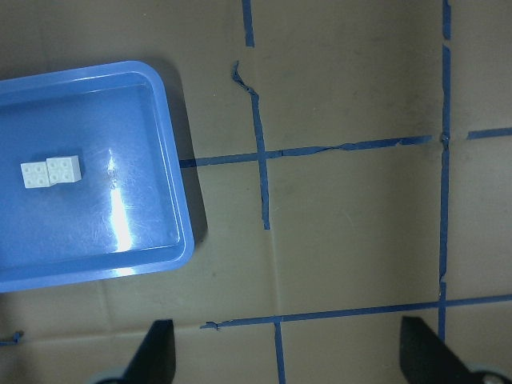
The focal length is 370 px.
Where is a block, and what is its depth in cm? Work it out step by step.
Location: (34, 172)
Endpoints: (34, 162), (37, 187)
Size in the image = sqrt((37 - 34)^2 + (187 - 162)^2) = 25 px
Actual size ≈ 3.2 cm
Distance = focal length * actual size / size in the image = 370 * 3.2 / 25 = 47.4 cm
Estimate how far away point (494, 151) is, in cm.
48.0
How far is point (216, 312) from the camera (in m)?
0.539
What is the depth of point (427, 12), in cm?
44.2
